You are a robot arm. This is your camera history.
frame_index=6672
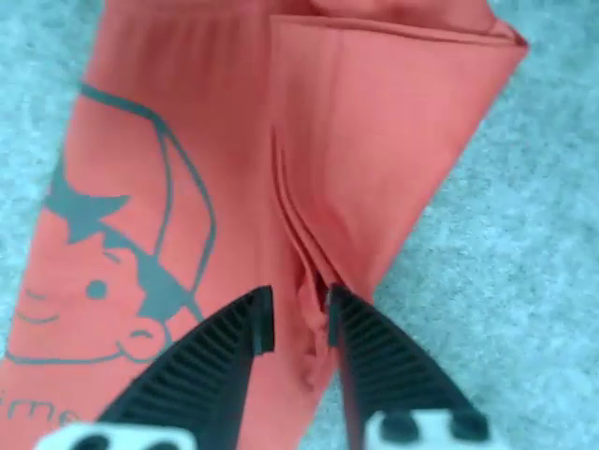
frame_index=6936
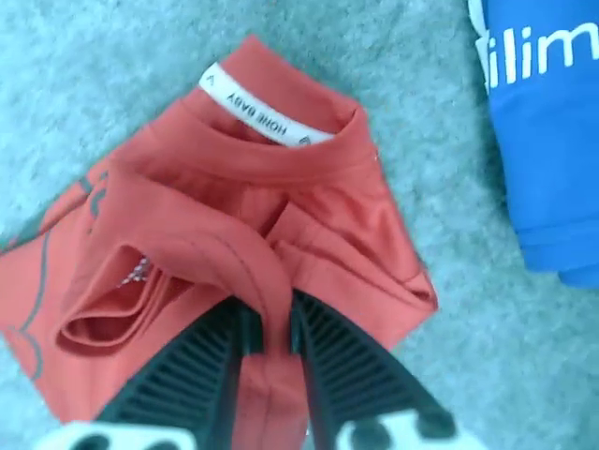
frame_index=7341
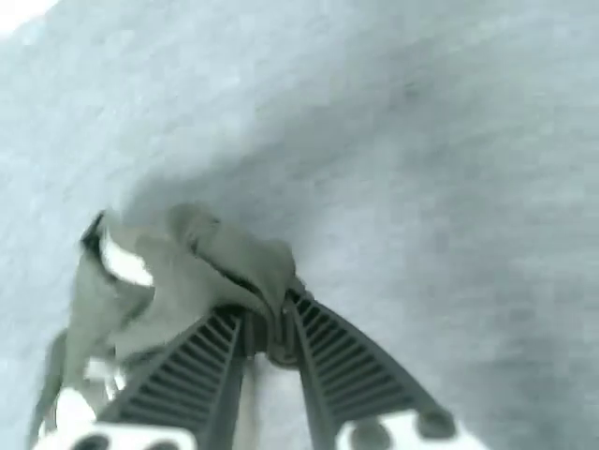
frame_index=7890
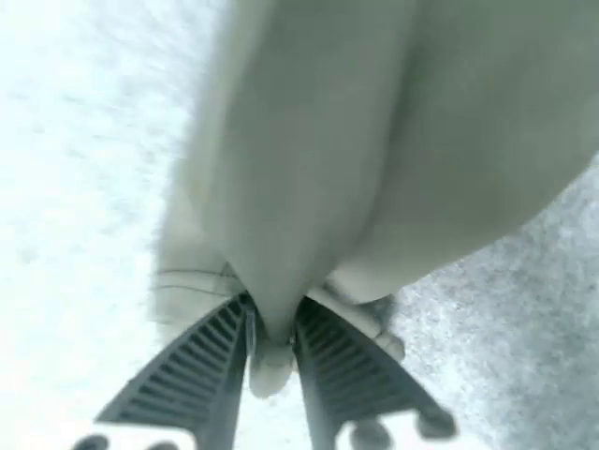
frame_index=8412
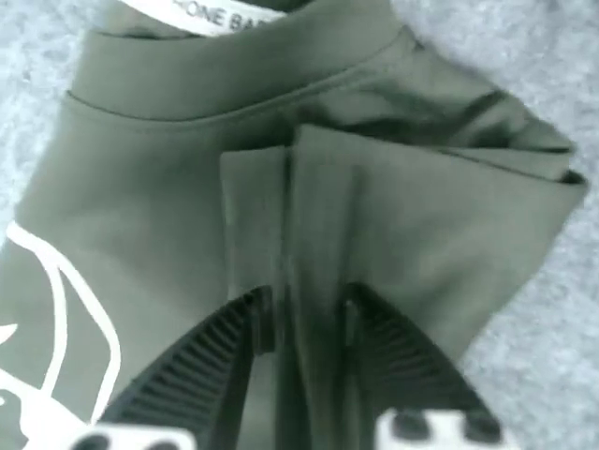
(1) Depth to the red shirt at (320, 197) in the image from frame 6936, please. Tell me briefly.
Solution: I'd estimate 6.6 inches.
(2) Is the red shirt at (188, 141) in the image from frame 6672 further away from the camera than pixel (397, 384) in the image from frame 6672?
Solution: yes
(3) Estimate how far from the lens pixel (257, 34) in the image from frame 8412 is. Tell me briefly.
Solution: Maybe 4.0 inches.
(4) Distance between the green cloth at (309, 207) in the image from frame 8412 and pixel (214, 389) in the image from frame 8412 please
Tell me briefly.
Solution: Roughly 2.0 inches.
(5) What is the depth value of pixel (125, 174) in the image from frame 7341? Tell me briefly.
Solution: I'd say 11.6 inches.
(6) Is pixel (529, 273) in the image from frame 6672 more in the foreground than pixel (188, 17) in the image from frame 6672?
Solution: no
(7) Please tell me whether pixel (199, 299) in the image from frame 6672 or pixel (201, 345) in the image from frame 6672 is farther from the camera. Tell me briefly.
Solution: Pixel (199, 299) in the image from frame 6672 is further.
